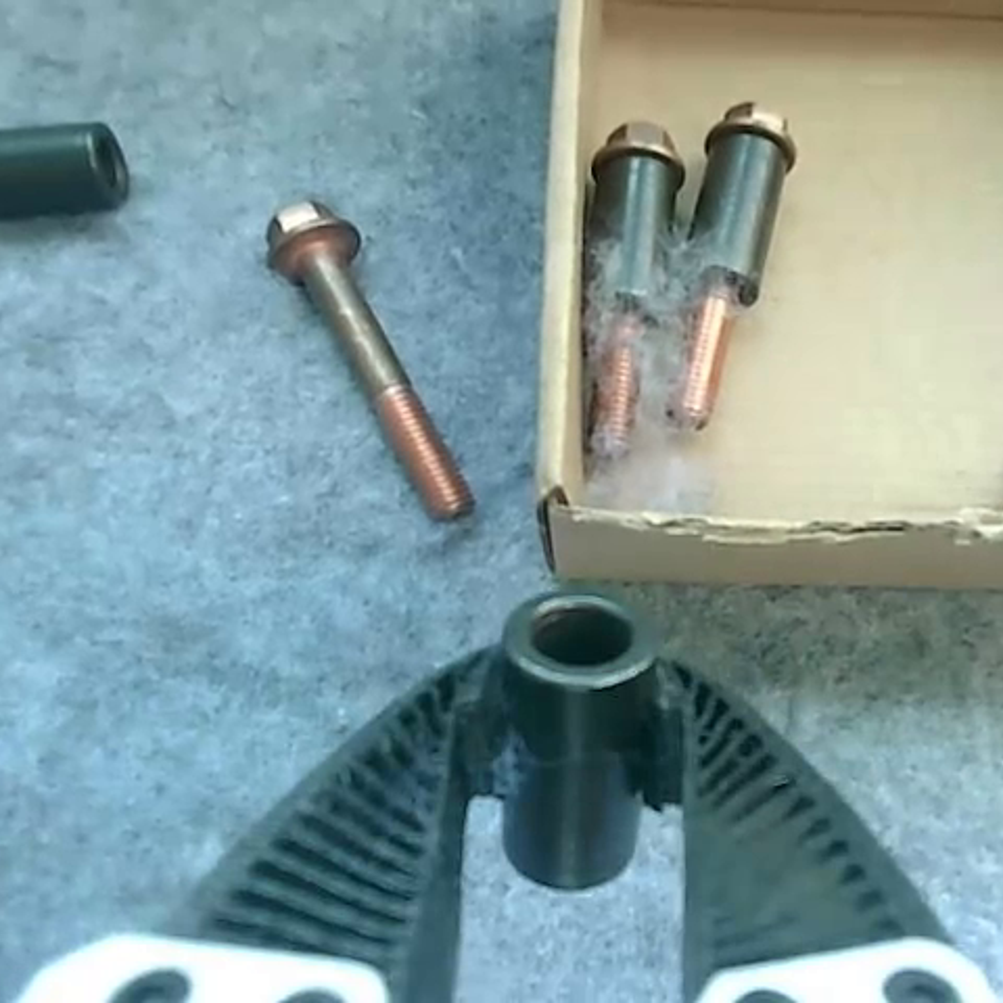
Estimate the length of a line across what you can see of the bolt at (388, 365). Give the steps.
Real size ≈ 7.3 cm
Endpoints: (288, 208), (474, 498)
Apparent size = √((474 − 288)² + (498 − 208)²) = 345 px
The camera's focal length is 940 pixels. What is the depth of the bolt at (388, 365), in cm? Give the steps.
Distance from the camera = focal length × real size ÷ apparent size = 940 × 7.3 ÷ 345 = 19.9 cm
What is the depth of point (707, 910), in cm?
8.4
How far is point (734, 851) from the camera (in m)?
0.090
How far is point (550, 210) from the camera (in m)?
0.158
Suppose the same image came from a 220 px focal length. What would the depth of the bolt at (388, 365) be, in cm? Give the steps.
Distance from the camera = focal length × real size ÷ apparent size = 220 × 7.3 ÷ 345 = 4.7 cm
